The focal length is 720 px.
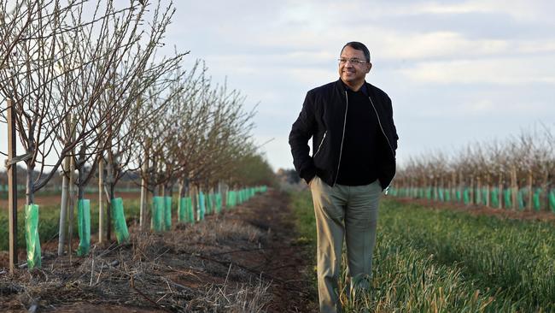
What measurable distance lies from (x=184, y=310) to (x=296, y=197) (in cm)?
4852

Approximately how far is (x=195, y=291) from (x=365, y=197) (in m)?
1.47

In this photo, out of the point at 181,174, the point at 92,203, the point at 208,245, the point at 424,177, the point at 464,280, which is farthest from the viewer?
the point at 424,177

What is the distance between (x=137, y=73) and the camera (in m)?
6.62

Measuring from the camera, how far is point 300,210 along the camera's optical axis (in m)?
26.8

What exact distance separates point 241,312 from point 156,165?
28.0 feet

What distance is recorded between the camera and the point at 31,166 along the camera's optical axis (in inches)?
251

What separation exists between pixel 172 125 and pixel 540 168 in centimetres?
1983

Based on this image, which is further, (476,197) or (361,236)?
(476,197)

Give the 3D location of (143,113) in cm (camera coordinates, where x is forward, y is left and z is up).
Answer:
(1041, 194, 63)

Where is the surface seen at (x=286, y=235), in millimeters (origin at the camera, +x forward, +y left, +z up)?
(16797, -210, -1853)

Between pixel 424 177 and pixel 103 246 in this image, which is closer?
pixel 103 246

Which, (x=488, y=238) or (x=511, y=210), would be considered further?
(x=511, y=210)

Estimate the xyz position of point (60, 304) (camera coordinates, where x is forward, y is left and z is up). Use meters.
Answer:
(4.53, 1.37, -0.94)

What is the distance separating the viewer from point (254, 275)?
7918 mm

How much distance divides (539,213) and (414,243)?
54.2 ft

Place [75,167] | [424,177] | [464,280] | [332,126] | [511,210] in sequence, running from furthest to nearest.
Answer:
[424,177] → [511,210] → [75,167] → [464,280] → [332,126]

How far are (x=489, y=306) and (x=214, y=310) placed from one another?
1803mm

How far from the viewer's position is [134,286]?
5.32 meters

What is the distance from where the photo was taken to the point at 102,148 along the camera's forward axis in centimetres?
696

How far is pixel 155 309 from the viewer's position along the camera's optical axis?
4793mm

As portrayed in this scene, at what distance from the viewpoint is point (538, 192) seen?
31031 millimetres

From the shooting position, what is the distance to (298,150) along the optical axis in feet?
16.5
